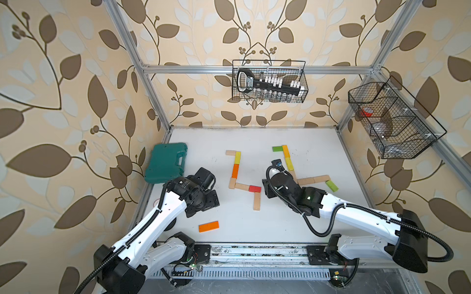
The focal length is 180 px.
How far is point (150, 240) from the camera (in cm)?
43.3
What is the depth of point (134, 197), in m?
0.886
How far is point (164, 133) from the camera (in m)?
1.256
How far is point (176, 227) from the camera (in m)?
0.837
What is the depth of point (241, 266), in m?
0.728
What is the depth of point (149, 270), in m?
0.478
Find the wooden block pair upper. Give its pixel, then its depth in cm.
(240, 186), 94.5 cm
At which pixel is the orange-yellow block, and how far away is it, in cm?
(285, 148), 110.1 cm
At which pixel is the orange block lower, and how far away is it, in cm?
(214, 225), 83.0 cm
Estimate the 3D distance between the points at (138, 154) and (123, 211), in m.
0.279
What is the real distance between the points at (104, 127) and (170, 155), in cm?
36.7
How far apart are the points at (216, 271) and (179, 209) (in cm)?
40.3
